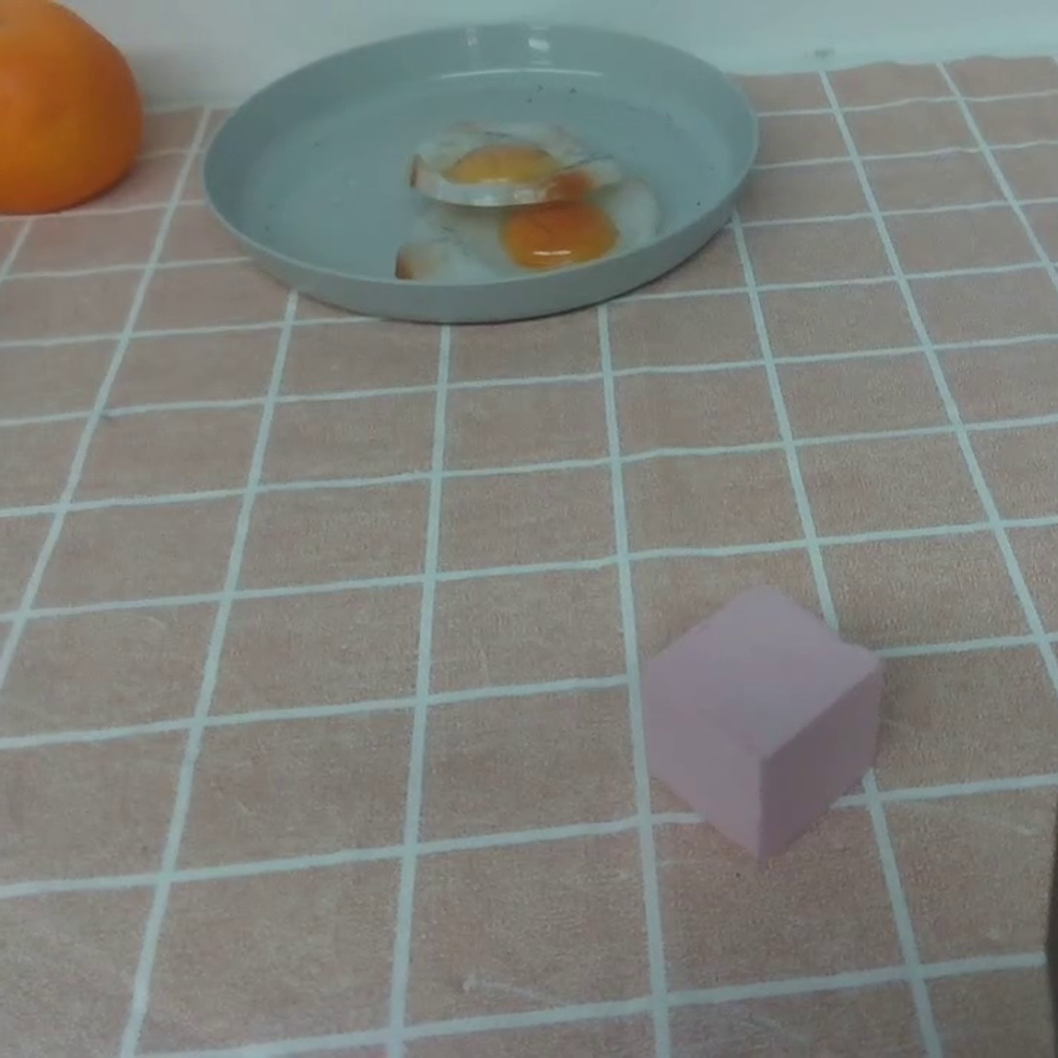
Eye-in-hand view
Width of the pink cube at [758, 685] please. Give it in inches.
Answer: 1.9 in
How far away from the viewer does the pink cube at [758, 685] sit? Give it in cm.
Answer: 25.7 cm
